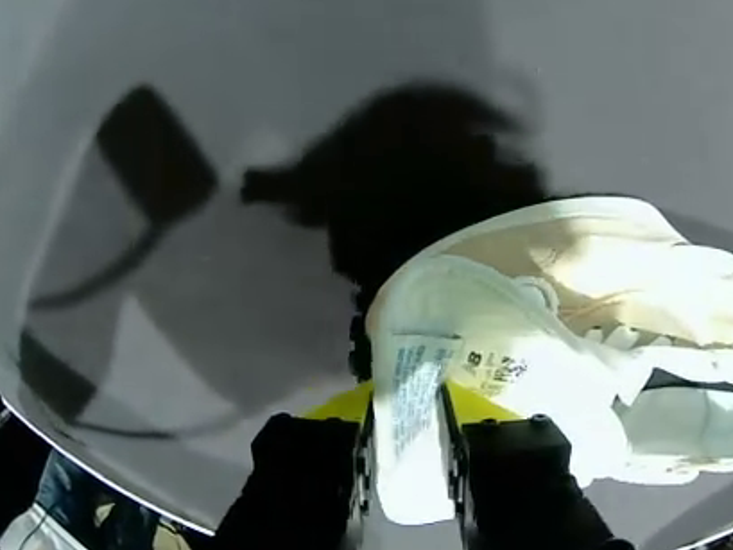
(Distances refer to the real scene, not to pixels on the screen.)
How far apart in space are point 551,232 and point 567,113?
54 mm

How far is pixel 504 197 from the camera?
15.6 centimetres

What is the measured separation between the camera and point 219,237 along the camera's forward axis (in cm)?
18.5

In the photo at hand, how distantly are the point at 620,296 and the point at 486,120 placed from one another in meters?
0.103

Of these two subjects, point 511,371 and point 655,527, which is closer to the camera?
point 511,371

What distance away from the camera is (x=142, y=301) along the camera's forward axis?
211 mm

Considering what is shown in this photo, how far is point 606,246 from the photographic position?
146mm

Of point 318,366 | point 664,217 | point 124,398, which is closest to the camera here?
point 664,217

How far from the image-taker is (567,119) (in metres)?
0.139

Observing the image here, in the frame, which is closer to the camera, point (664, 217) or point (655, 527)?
point (664, 217)

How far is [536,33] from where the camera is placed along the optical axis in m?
0.128

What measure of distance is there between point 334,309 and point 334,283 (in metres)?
0.013

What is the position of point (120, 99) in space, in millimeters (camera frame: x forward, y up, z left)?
(169, 95, 148)

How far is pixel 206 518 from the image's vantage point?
300mm

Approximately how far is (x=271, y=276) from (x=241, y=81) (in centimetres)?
9.7

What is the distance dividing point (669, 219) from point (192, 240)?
0.248m

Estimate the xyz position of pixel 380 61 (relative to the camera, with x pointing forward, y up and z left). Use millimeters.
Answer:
(145, 91, -4)

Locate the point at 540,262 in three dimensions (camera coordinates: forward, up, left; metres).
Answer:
(0.153, 0.005, -0.075)

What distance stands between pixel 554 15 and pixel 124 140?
23.3cm

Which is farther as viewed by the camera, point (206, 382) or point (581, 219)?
point (206, 382)

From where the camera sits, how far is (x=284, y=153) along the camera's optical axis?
0.543 feet

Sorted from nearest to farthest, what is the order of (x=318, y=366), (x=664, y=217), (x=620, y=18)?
(x=620, y=18), (x=664, y=217), (x=318, y=366)

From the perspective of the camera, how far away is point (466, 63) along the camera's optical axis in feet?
0.456
